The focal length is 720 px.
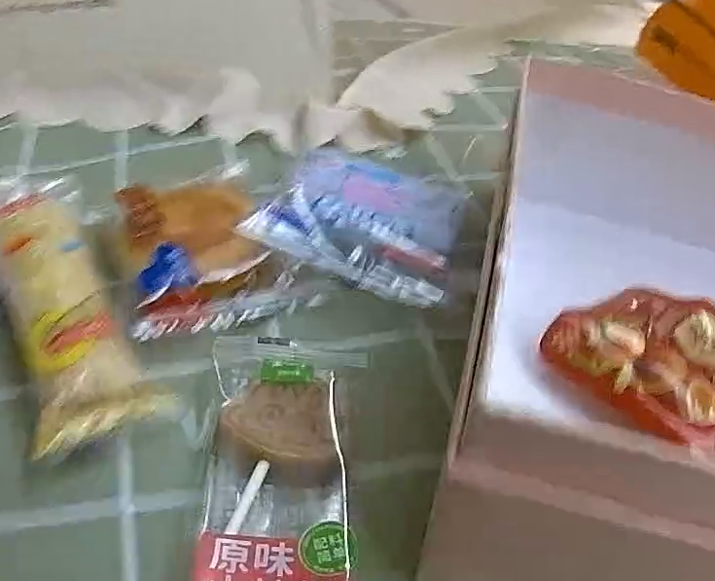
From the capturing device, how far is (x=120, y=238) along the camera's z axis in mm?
246

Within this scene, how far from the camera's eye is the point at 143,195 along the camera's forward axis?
259 millimetres

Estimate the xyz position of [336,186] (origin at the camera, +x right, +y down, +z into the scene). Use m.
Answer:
(-0.007, -0.039, 0.270)

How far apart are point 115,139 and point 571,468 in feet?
0.942

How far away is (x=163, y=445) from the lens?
19.9 centimetres

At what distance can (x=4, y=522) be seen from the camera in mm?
174

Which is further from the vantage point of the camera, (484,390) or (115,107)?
(115,107)

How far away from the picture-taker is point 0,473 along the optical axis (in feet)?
0.612

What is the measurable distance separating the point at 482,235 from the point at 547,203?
3.7cm

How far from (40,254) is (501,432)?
0.165 metres

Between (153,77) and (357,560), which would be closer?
(357,560)

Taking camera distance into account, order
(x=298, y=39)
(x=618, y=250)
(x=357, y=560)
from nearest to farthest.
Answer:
(x=357, y=560), (x=618, y=250), (x=298, y=39)

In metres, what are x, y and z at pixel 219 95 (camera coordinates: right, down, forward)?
(-0.066, -0.099, 0.352)

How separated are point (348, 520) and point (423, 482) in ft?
0.080

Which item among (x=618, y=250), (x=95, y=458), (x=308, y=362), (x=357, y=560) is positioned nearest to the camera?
(x=357, y=560)

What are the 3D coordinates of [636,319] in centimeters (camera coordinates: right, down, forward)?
(9.4, 0.6, 23.4)

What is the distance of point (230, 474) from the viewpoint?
0.598 ft

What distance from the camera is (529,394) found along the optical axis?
0.219 meters

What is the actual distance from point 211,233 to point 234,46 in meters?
0.156

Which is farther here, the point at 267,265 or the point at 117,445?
the point at 267,265

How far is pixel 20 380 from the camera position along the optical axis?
0.215 m

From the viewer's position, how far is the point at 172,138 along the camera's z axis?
34.2 cm

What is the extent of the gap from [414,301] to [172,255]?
0.083 metres
